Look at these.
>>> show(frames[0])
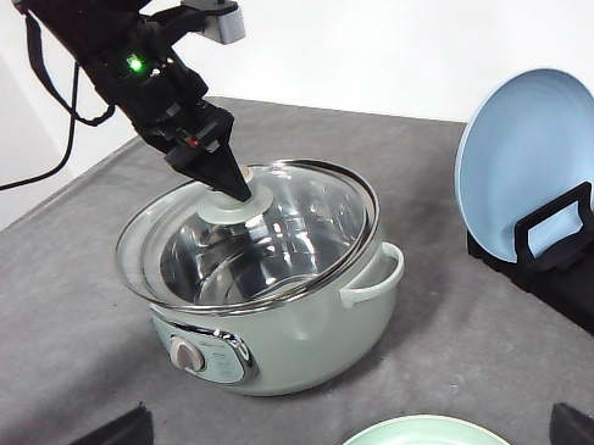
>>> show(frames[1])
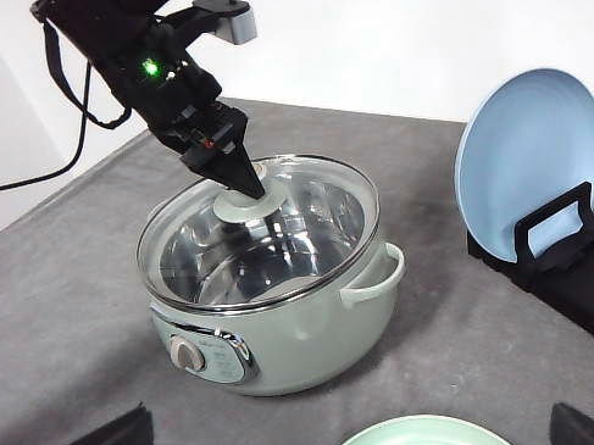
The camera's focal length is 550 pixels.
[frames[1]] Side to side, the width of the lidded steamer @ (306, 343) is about 22 cm.
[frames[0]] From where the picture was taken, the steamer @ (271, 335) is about 47 cm away.
